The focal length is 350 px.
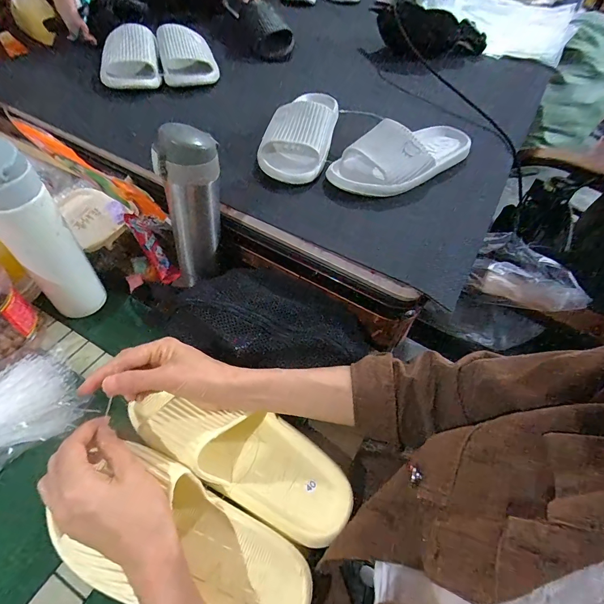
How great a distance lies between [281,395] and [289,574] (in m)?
0.155

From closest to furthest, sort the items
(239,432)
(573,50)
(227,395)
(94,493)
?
(94,493)
(227,395)
(239,432)
(573,50)

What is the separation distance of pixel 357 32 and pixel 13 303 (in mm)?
991

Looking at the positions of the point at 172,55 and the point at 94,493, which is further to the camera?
the point at 172,55

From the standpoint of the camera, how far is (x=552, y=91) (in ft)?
4.764

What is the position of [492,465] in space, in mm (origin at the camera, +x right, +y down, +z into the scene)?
(133, 114, 242)

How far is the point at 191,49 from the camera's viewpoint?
2.318 feet

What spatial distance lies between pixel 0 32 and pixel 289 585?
5.998ft

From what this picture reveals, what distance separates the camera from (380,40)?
90.5cm

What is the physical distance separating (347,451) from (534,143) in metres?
2.082

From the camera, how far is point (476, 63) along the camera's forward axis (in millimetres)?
883

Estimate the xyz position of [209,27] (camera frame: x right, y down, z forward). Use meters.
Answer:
(-0.270, -0.804, 1.016)

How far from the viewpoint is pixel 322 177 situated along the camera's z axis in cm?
51.5

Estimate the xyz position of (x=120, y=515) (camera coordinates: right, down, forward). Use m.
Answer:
(-0.142, 0.167, 0.271)

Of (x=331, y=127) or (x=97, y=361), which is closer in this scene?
(x=97, y=361)

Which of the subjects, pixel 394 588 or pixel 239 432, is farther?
pixel 239 432

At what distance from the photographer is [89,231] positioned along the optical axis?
504 mm

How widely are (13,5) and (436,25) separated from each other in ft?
4.919

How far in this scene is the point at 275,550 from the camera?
31.9cm

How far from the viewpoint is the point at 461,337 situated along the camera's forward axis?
0.812 m

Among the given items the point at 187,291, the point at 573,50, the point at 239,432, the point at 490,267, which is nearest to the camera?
the point at 239,432

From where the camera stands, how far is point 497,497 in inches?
8.95

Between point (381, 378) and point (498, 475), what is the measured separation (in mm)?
144
